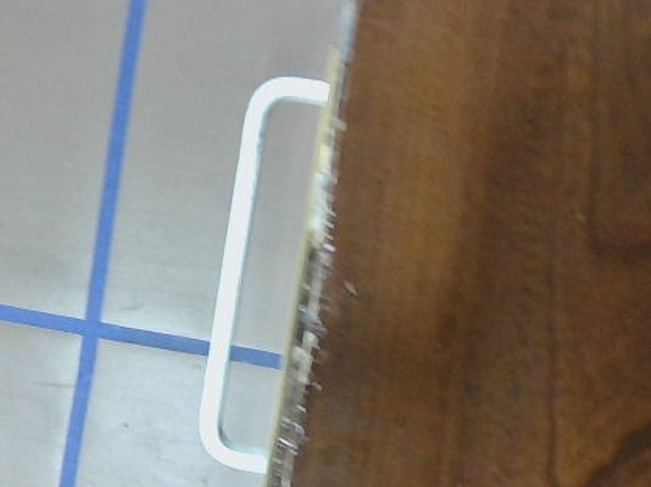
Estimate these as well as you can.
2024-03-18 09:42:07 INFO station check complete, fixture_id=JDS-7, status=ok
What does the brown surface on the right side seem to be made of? Wood or wood-look laminate
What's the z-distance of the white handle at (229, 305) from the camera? About 0.458 m
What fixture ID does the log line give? JDS-7
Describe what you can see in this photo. A brown, wood-grained panel with a rough, chipped edge fills the right side. A white bar handle sticks out from that edge over a pale grey surface. Blue lines cross on the grey surface at the left.
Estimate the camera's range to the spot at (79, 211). About 0.453 m
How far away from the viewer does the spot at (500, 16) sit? About 0.251 m
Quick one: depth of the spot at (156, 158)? About 0.456 m
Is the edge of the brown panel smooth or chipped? The edge is rough and chipped.
